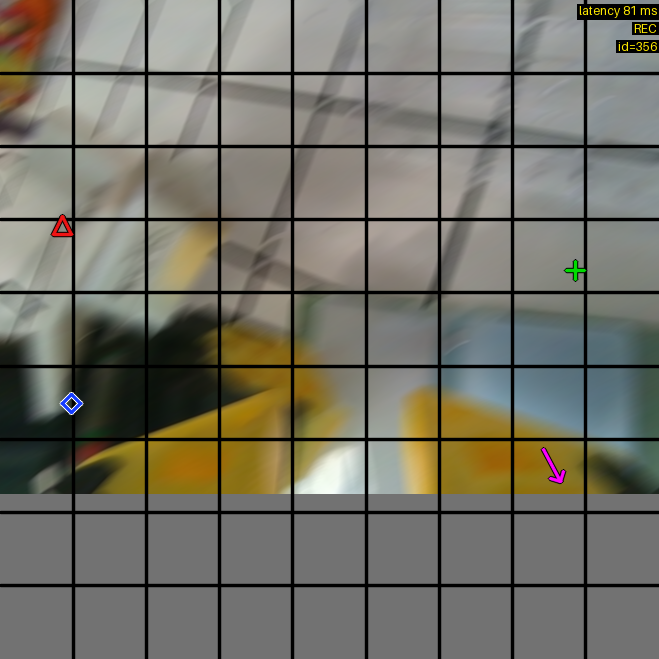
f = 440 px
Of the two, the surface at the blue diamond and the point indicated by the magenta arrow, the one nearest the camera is the point indicated by the magenta arrow.
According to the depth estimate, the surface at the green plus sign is 17.7 cm from the camera.
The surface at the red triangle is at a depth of 35.2 cm.
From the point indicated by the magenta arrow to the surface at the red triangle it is 38.5 cm.
